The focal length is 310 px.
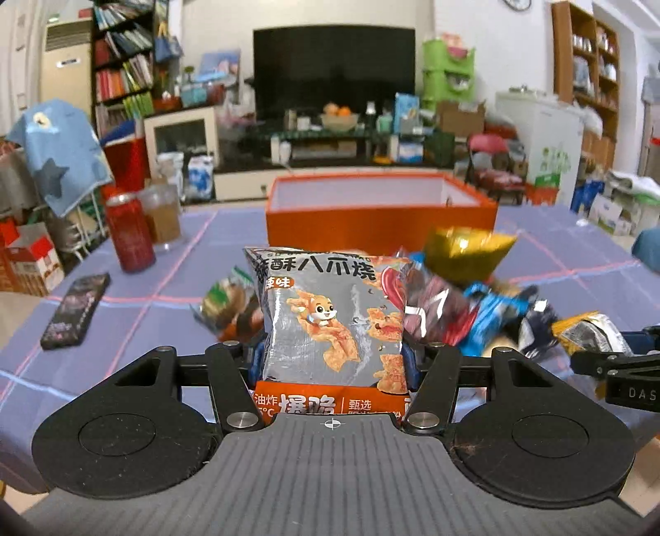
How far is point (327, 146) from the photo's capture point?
5.569 feet

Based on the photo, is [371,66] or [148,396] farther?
[371,66]

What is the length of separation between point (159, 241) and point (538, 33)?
306.0 cm

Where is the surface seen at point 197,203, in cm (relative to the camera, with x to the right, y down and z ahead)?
(-79.9, -31.4, 162.7)

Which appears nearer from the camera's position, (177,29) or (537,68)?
(177,29)

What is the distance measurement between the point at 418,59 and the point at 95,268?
232.6 centimetres

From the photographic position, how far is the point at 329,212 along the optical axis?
324 mm

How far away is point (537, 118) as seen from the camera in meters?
1.52

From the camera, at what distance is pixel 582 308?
0.31m

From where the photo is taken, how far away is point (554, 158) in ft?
5.39

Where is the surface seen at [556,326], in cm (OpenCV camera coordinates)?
(19.1, 5.9, 21.3)

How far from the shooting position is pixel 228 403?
2.60 inches

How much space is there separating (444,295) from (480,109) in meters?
1.83

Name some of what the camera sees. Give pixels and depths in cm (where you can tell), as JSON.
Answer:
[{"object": "orange box", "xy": [380, 224], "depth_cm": 33.9}, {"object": "grey snack bag", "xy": [330, 317]}]

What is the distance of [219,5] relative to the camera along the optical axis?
5.135 feet

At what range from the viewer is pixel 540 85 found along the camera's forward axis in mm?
1904

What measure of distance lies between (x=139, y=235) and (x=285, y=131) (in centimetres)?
136.5

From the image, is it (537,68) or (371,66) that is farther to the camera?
(537,68)
